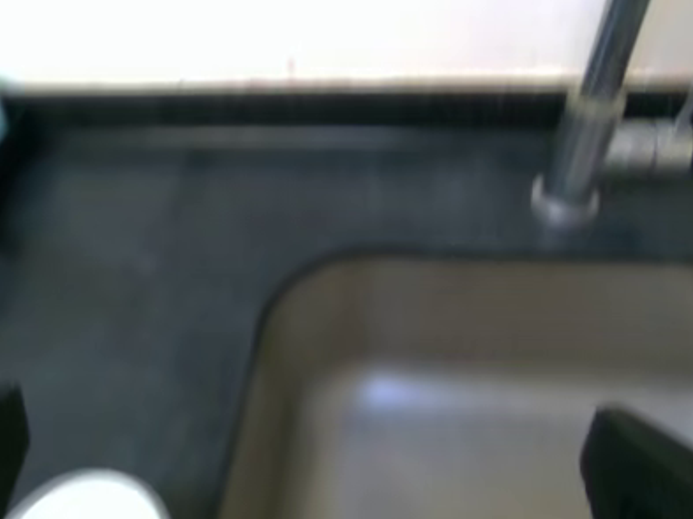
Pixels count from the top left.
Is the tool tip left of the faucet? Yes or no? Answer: yes
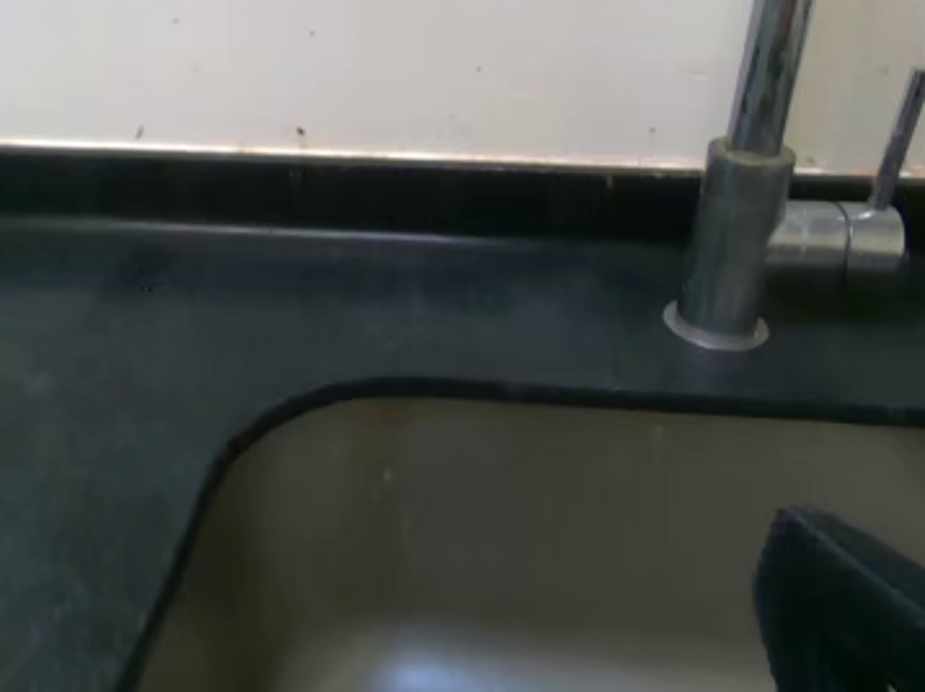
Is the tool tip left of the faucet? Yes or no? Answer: yes
